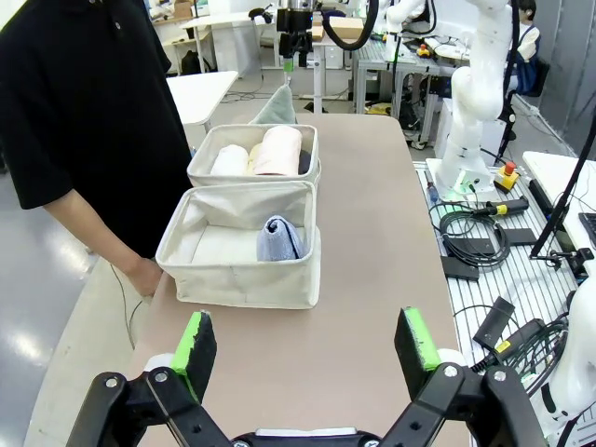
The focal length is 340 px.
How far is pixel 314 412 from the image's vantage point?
1.575 feet

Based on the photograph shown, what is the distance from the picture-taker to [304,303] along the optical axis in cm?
60.3

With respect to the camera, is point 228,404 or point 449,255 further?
point 449,255

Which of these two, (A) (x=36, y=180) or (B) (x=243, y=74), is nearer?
(A) (x=36, y=180)

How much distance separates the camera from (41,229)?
84.50 inches

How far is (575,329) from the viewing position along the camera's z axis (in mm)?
361

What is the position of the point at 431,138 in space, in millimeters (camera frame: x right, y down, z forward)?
(1155, -756, 2653)

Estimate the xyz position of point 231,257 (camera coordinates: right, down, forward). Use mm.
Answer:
(-137, 65, 704)

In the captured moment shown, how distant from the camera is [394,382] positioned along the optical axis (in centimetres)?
50.6

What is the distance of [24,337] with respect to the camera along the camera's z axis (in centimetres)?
148.0

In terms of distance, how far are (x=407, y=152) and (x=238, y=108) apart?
112.18 inches

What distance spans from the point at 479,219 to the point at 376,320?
592 mm

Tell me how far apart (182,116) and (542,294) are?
139.1 centimetres

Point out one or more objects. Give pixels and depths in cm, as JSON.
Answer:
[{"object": "blue towel", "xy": [280, 238], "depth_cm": 49.8}]

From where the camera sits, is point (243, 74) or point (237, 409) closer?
point (237, 409)

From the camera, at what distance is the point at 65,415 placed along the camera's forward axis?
3.863 feet

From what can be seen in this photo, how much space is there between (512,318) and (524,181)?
25.07 inches

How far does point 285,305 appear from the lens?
0.612 meters
